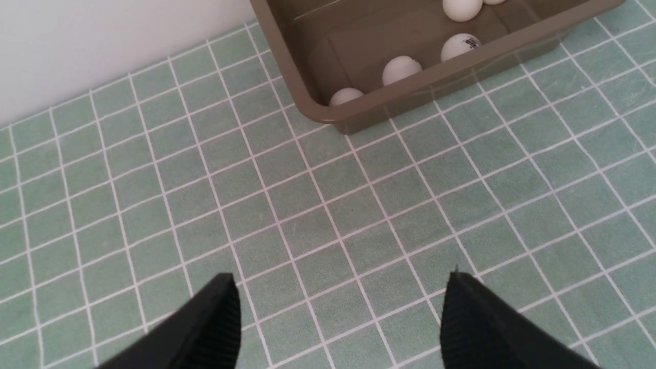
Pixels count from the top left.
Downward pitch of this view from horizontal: 66 deg
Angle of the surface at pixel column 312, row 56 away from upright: 86 deg
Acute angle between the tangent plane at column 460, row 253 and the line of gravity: 90 deg
